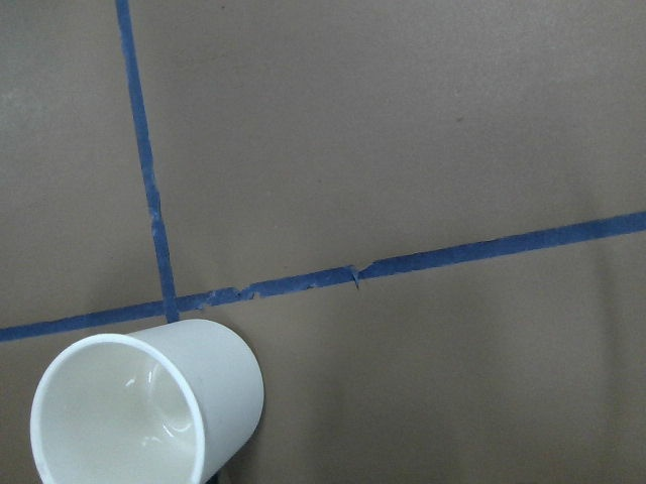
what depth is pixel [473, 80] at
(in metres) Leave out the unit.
0.265
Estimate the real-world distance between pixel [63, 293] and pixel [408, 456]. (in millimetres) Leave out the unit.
257
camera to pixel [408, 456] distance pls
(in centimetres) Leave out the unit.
26.9
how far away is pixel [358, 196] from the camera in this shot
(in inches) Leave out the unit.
11.0
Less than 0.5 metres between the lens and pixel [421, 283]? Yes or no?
Yes.
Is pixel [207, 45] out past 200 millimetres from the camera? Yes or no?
Yes.
